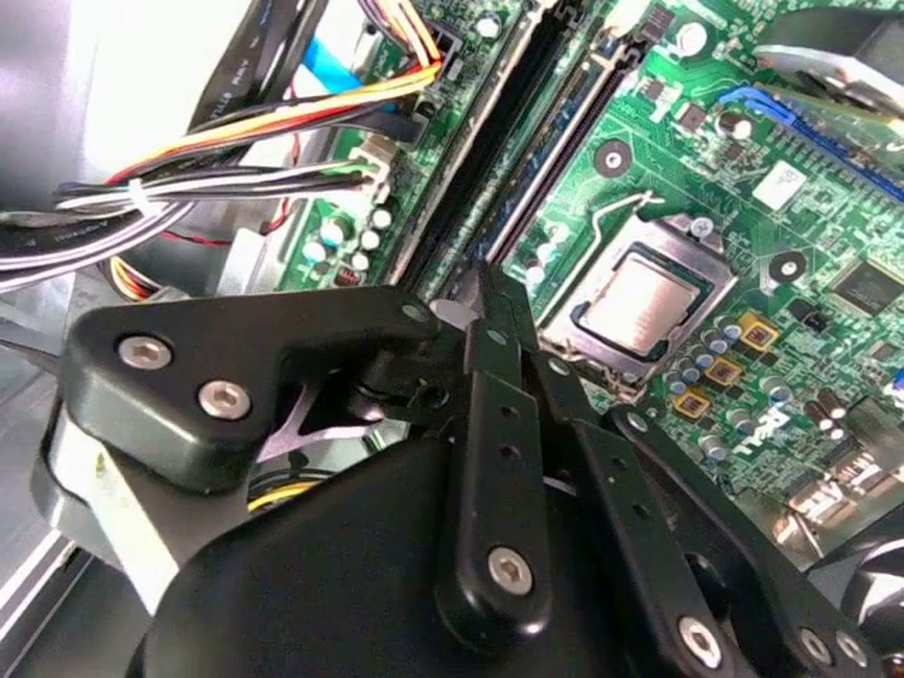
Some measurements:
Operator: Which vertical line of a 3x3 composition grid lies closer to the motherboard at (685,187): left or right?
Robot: right
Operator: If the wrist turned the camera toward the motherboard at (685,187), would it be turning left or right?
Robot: right
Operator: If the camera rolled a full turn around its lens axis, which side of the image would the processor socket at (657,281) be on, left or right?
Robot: right
